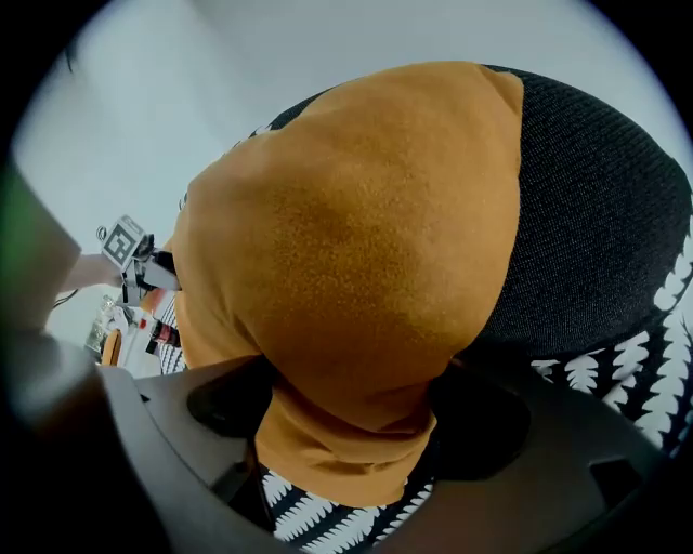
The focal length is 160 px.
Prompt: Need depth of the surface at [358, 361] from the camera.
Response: about 0.07 m

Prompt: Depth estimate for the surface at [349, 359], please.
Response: about 0.07 m

